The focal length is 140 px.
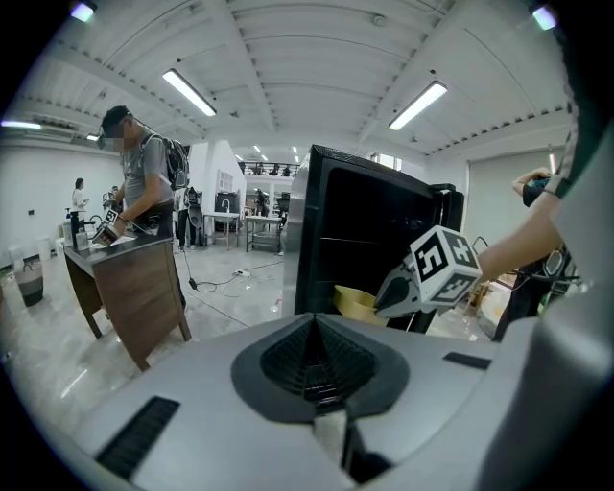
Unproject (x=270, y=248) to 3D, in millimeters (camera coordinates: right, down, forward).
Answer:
(-884, 81, 3167)

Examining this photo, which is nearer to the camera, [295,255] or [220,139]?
[295,255]

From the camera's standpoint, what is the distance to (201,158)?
2.84 meters

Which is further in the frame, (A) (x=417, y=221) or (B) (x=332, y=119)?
(B) (x=332, y=119)

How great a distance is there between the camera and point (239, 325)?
1029 millimetres

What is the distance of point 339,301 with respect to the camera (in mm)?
349

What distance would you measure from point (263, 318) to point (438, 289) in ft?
4.30

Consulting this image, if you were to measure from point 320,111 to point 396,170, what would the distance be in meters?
2.88

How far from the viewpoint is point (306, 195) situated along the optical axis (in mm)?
230

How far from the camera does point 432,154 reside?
8.089 feet

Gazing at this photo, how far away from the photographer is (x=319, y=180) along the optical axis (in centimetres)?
22.7

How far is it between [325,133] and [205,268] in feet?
11.15

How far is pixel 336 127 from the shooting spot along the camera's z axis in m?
2.50

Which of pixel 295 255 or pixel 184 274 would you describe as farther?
pixel 184 274

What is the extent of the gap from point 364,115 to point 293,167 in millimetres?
2453

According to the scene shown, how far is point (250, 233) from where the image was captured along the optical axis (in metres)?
3.31

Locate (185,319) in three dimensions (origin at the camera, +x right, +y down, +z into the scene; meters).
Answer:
(-0.850, 0.513, 0.748)

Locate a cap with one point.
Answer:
[116, 116]
